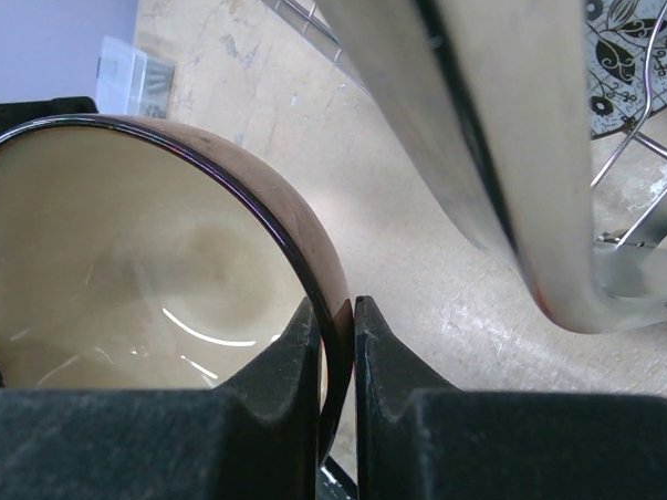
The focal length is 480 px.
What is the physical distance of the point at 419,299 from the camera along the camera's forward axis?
27.2 cm

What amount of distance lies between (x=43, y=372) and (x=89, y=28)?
0.648 m

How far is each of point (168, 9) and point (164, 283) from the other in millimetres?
490

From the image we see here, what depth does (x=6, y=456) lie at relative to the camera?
32 mm

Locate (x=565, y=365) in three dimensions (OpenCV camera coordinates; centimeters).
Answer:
(10.3, 5.1, 20.9)

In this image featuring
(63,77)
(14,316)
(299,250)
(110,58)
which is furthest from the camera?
(63,77)

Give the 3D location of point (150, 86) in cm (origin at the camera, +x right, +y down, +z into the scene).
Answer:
(-20.2, -18.0, 53.5)

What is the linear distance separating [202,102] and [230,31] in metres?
0.077

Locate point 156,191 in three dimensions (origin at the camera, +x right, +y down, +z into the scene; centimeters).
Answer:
(-6.1, -2.0, 16.7)

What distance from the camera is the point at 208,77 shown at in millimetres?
478

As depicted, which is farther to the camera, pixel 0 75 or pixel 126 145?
pixel 0 75

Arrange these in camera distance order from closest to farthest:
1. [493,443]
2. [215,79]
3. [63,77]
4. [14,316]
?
[493,443], [14,316], [215,79], [63,77]

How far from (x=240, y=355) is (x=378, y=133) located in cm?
17.2

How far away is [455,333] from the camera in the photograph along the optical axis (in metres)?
0.254

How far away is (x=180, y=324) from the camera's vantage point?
0.622 feet

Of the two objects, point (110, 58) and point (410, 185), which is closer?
point (410, 185)

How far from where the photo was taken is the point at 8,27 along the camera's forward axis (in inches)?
23.97

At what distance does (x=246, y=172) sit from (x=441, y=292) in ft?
0.548

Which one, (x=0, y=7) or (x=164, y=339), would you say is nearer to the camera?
(x=164, y=339)

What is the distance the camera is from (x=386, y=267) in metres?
0.292

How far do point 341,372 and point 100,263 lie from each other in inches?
4.89

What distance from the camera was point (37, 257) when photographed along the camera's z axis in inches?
6.45

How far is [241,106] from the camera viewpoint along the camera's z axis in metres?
0.426
